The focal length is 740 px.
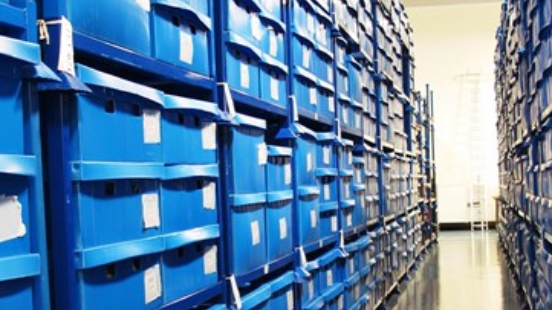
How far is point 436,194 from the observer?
1713 centimetres

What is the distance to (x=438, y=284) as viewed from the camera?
9.42 meters

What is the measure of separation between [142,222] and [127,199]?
0.12 meters

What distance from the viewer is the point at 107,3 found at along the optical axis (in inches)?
83.3

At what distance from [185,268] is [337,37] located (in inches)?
138

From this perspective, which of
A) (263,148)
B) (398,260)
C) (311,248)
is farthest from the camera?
(398,260)

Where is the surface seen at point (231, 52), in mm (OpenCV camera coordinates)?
(-193, -446, 3226)

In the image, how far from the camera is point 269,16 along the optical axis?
386 cm

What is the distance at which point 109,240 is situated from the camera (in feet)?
6.81

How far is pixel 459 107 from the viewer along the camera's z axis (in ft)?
57.0

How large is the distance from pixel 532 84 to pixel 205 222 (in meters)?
3.72

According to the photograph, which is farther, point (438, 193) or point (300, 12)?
point (438, 193)

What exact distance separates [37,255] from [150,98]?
73 cm

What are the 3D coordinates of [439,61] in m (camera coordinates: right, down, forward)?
(3.84, -2.19, 17.45)

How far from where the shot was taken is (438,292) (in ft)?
28.8

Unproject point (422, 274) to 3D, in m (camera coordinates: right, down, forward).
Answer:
(2.09, 1.70, 10.63)

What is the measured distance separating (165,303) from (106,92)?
30.7 inches

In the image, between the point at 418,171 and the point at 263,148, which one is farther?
the point at 418,171

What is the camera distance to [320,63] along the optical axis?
5204 millimetres

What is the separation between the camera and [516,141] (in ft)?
25.8

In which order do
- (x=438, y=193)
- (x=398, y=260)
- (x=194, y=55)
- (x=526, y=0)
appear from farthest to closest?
(x=438, y=193) > (x=398, y=260) > (x=526, y=0) > (x=194, y=55)

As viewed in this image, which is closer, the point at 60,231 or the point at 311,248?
the point at 60,231

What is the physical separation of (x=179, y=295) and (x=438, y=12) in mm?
15884
